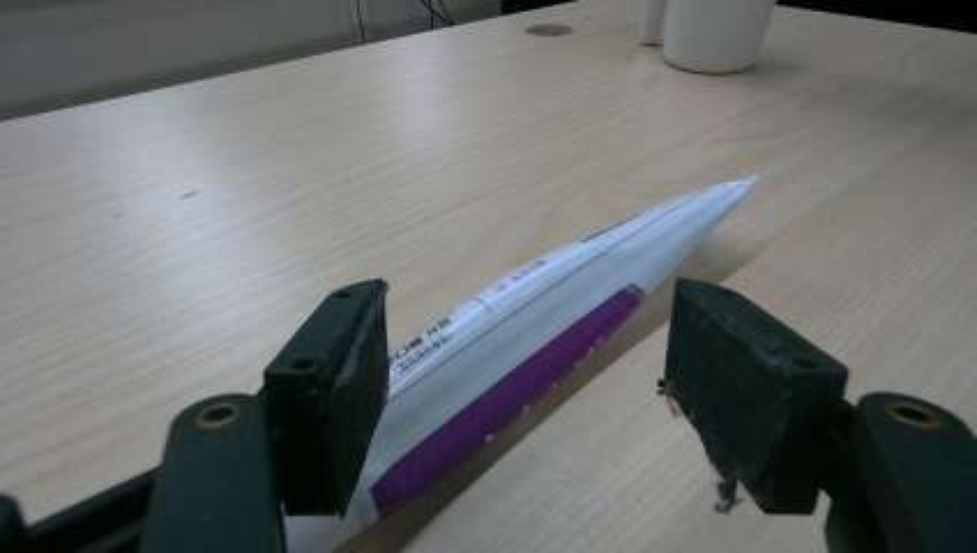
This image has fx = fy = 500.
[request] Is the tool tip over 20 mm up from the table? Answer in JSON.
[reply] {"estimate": true}
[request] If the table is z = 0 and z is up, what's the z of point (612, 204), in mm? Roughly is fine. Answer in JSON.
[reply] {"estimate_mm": 0}
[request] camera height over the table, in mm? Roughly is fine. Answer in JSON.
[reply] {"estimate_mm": 127}
